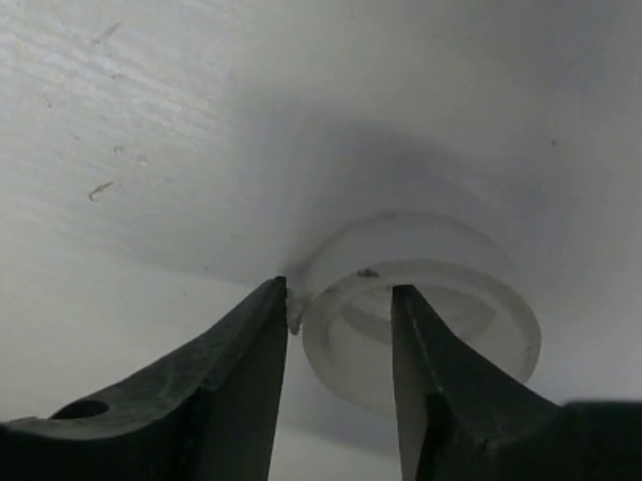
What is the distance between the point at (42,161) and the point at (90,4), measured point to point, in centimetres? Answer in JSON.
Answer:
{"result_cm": 3.7}
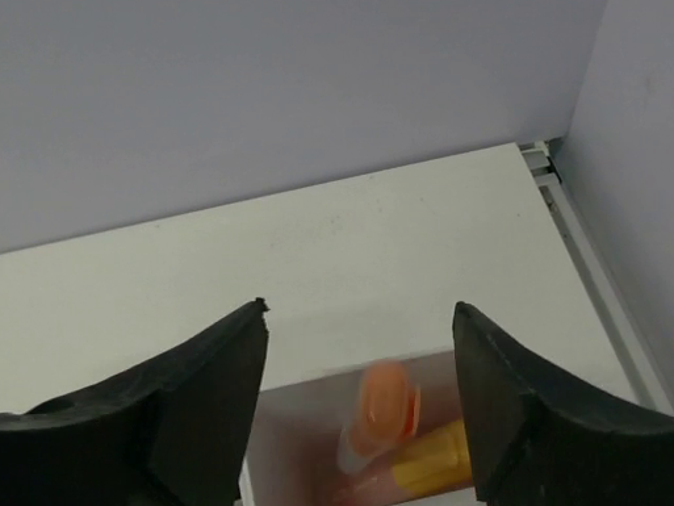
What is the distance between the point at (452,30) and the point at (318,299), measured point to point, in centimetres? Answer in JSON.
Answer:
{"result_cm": 19.8}
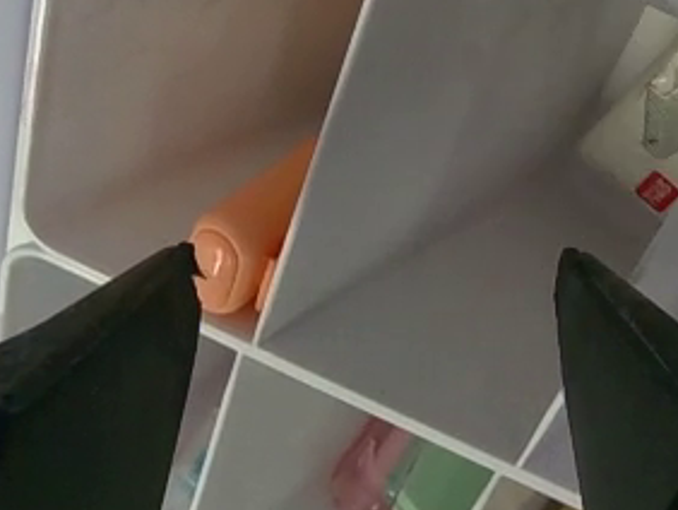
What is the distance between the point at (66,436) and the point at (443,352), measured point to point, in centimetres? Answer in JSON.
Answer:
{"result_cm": 10.8}
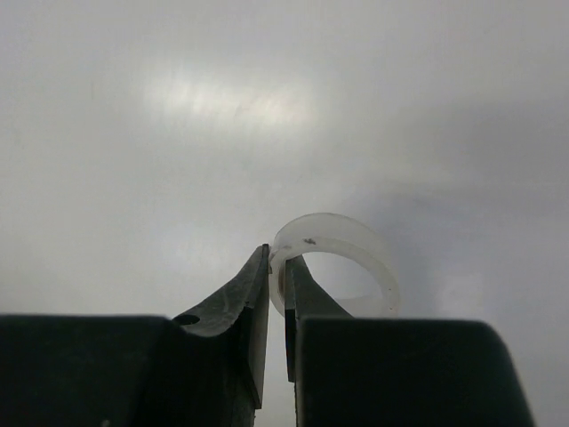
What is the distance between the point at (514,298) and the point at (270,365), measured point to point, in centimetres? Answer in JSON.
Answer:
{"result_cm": 23.5}
